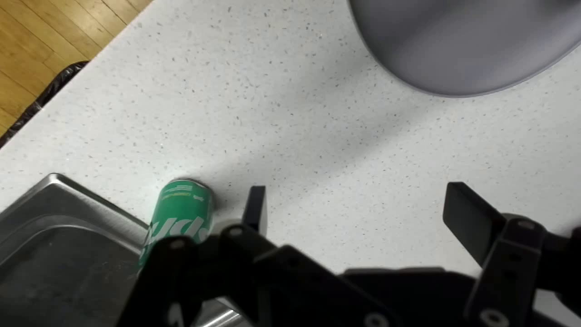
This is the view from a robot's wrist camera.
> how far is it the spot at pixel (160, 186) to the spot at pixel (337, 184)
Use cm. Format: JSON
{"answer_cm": 19.3}
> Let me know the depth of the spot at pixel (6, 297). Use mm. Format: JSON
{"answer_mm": 415}
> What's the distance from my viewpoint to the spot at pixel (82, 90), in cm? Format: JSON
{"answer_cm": 28.4}
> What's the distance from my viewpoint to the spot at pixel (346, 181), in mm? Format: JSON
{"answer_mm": 381}
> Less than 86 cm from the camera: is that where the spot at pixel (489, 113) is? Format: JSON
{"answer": true}
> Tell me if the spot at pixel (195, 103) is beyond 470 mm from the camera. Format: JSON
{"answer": false}
